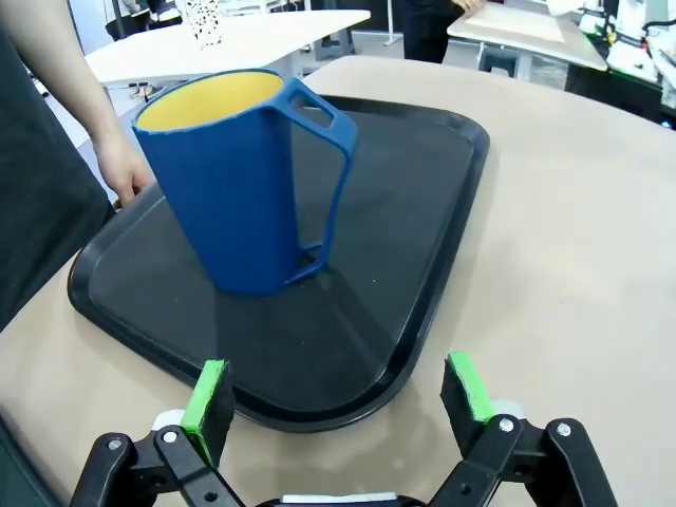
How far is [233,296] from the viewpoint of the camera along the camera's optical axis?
0.23 m

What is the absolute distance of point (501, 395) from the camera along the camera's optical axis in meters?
0.17

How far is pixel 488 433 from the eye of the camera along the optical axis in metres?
0.09

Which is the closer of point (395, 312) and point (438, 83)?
point (395, 312)

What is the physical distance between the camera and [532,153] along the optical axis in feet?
1.09

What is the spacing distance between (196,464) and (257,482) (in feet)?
0.31

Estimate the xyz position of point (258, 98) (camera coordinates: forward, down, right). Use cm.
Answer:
(19.2, -8.8, -4.3)

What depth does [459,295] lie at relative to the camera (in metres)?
0.22

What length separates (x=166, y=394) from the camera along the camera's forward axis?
0.618ft

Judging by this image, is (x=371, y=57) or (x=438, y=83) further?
(x=371, y=57)

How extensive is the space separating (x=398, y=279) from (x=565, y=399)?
12.1 cm

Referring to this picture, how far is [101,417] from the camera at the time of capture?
0.582ft

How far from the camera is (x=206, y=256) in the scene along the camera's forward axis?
208 millimetres

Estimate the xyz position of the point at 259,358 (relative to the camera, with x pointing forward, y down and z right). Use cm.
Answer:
(19.9, 5.3, -4.2)

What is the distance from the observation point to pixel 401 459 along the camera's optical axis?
15.8 centimetres

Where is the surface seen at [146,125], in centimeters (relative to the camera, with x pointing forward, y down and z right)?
(17.0, -7.0, -9.8)

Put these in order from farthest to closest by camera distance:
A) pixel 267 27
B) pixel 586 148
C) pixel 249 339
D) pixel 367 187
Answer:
1. pixel 267 27
2. pixel 586 148
3. pixel 367 187
4. pixel 249 339

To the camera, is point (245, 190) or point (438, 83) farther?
point (438, 83)

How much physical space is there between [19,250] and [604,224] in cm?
49.2

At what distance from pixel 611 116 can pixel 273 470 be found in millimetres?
557

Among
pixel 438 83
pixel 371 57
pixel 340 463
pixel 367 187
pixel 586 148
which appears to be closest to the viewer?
pixel 340 463

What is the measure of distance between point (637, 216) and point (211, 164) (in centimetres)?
33.5

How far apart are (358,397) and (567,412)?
11.1 cm
